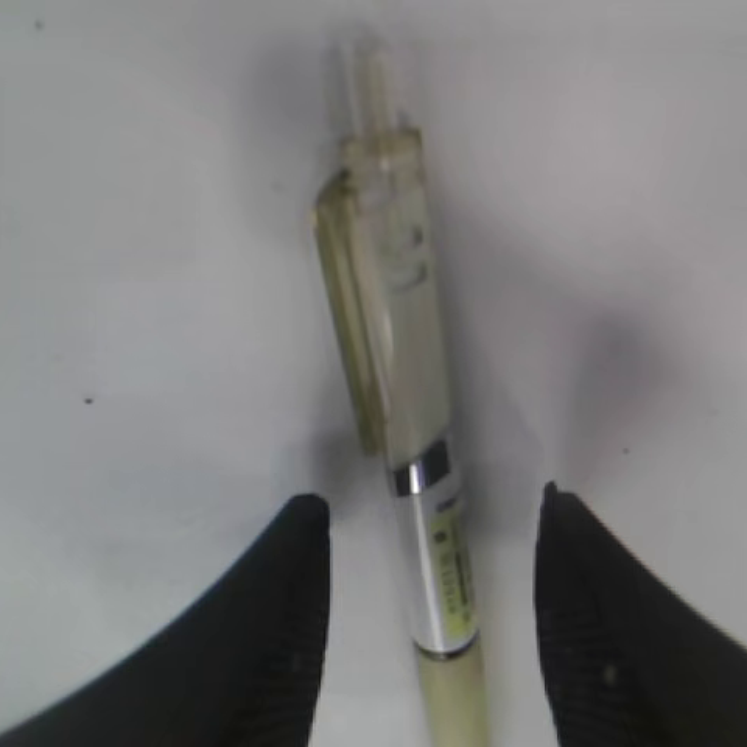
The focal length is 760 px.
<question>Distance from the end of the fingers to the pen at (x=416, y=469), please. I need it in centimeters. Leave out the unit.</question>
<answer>1.6</answer>
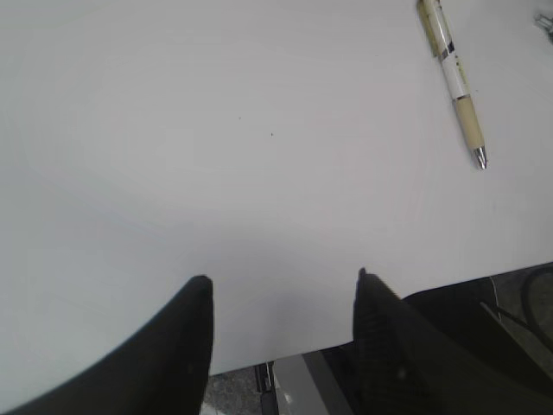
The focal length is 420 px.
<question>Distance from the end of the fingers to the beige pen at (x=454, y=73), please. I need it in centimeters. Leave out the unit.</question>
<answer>25.6</answer>
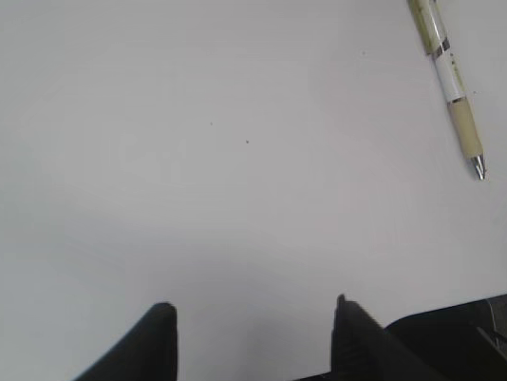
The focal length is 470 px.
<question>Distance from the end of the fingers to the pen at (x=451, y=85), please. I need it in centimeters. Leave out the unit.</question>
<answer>25.5</answer>
